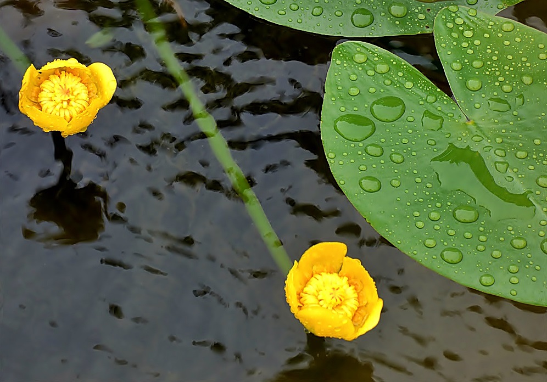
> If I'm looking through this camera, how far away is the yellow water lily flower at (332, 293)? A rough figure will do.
~344 mm
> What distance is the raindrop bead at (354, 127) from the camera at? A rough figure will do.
~373 mm
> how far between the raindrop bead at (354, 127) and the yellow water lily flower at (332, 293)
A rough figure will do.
~81 mm
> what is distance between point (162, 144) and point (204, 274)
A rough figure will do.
~74 mm
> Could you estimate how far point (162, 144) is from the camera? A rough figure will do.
~409 mm
